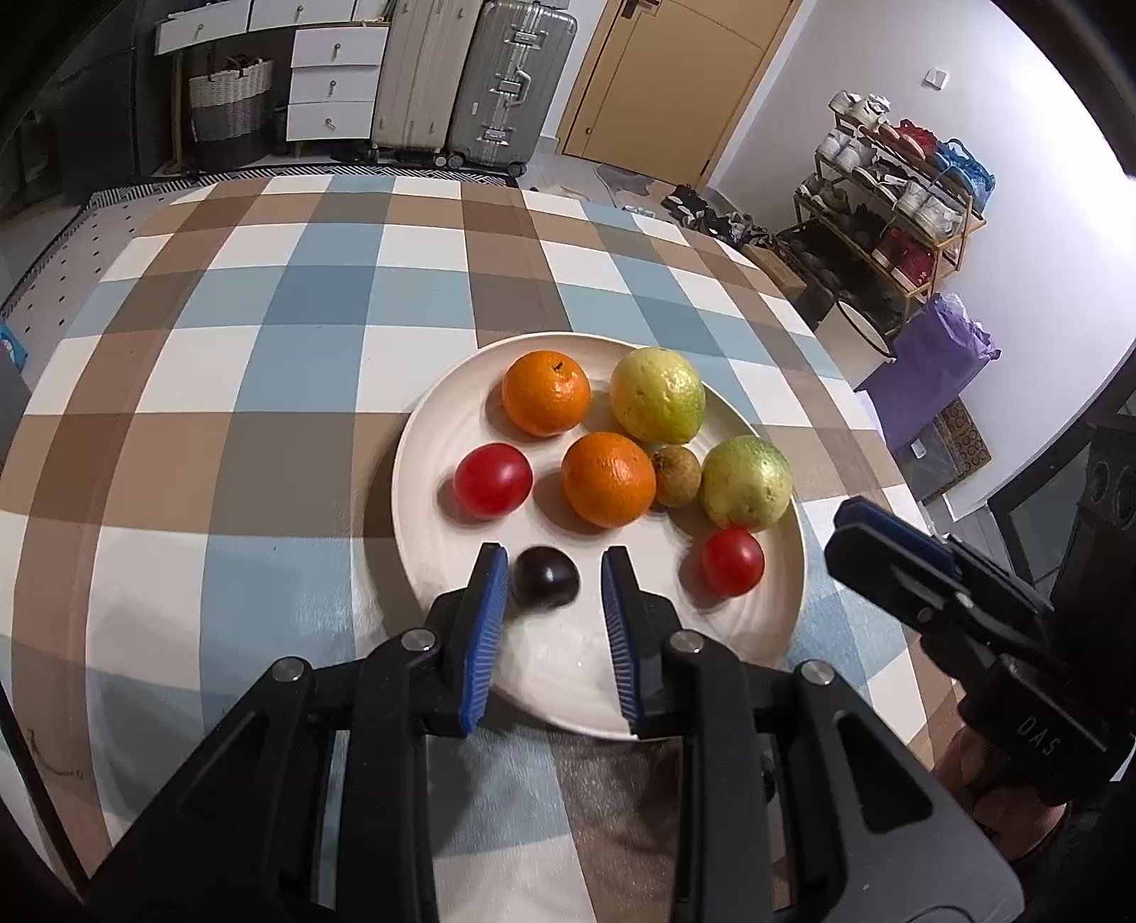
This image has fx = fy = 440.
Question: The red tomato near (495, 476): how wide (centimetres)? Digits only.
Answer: 3.7

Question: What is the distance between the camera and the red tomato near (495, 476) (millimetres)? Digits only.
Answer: 193

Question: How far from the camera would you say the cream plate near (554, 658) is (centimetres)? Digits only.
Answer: 17.9

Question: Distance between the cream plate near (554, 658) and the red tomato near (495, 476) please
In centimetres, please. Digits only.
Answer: 8.7

